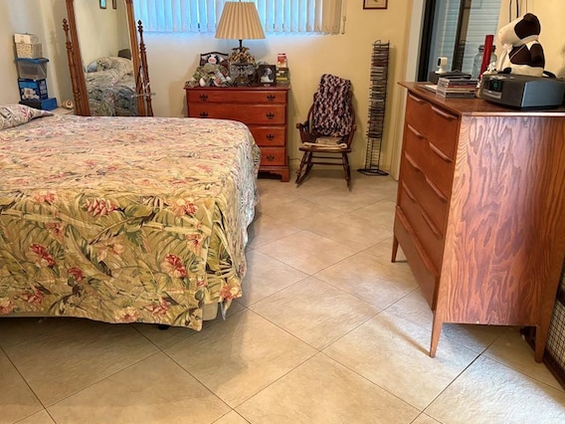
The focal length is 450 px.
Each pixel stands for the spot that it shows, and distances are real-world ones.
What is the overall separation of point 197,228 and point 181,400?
635 mm

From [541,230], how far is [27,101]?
353cm

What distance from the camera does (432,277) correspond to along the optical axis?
6.16ft

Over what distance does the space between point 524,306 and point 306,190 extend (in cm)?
231

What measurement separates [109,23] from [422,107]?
9.71ft

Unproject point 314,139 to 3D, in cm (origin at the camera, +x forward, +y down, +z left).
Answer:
(415, -66, -29)

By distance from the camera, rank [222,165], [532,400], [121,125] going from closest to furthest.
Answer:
[532,400]
[222,165]
[121,125]

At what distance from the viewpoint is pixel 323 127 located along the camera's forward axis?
13.8ft

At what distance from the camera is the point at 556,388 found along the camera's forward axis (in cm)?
176

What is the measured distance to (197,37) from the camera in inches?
166

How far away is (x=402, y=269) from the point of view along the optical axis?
2.65 m

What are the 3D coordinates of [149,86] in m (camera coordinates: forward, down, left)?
(4.22, -1.18, 1.25)

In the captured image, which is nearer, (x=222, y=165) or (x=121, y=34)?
(x=222, y=165)

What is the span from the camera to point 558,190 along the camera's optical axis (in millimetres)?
1669

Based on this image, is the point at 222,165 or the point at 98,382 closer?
the point at 98,382

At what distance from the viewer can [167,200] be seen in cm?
171

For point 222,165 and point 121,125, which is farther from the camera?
point 121,125

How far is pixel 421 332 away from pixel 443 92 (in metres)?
1.06

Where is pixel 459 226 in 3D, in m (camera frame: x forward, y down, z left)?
(1.72, 0.05, -0.66)

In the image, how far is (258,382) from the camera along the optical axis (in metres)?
1.76

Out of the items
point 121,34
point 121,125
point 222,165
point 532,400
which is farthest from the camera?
point 121,34

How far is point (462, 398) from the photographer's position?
171 centimetres

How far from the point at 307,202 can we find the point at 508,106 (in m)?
2.16
